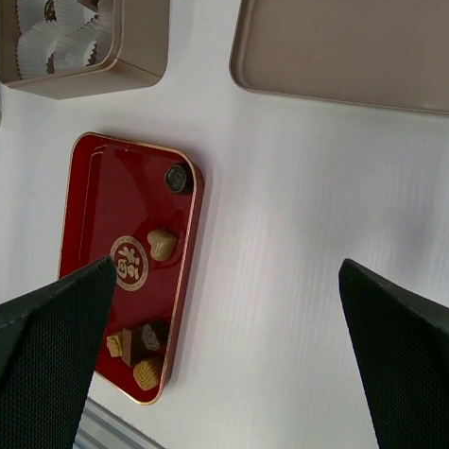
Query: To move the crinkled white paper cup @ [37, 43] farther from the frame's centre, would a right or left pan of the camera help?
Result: right
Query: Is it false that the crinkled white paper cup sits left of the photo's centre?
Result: no
